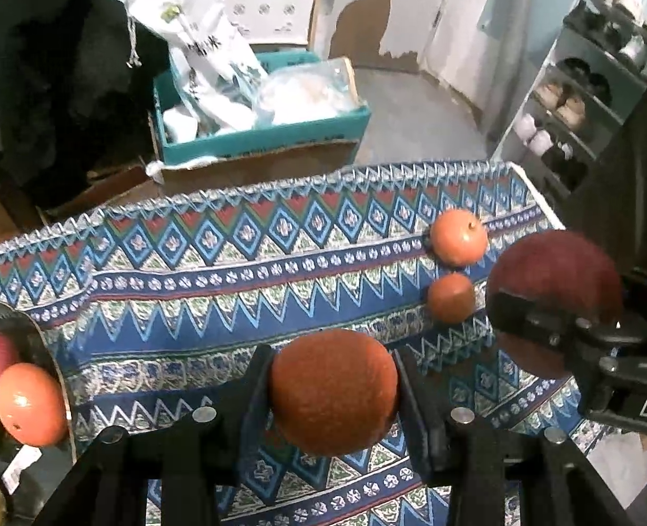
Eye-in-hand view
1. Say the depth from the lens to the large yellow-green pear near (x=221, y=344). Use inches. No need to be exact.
I don't see a large yellow-green pear.
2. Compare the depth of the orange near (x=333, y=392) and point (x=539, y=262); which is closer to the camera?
The orange near (x=333, y=392).
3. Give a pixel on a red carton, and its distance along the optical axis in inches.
This image doesn't seem to have a red carton in it.
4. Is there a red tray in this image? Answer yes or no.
No.
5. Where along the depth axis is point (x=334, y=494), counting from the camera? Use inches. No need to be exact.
About 8in.
